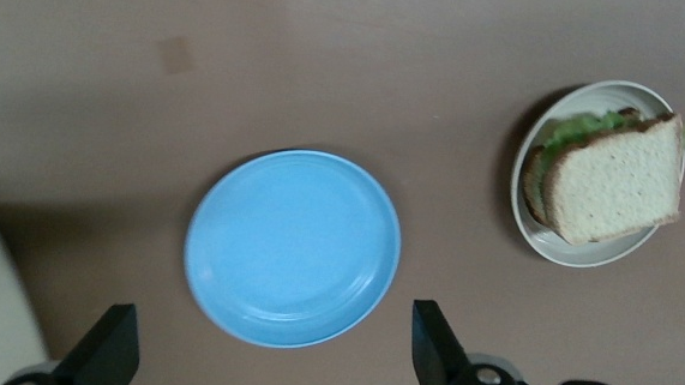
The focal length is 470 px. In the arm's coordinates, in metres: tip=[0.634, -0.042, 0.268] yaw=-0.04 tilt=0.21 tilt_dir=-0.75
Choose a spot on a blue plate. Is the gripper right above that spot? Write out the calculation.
Blue plate: pixel (294, 236)
Going straight down, the gripper lands at: (249, 142)
Gap right in the picture ≈ 0.038 m
Gap up in the picture ≈ -0.095 m
Picture right, in the arm's axes = (cos(yaw), sin(yaw)) = (cos(-0.04), sin(-0.04)) = (0.999, -0.040)
Picture up, in the arm's axes = (-sin(yaw), cos(yaw)) = (0.040, 0.999)
Move = gap right × picture right + gap up × picture up = 0.038 × (0.999, -0.040) + (-0.095) × (0.040, 0.999) = (0.034, -0.096) m
New position = tip + move = (0.634, -0.042) + (0.034, -0.096) = (0.668, -0.138) m
Distance to move = √(0.034² + (-0.096)²) = 0.102 m
Lined up (within 0.02 m)? 0.102 ≥ 0.02, so no
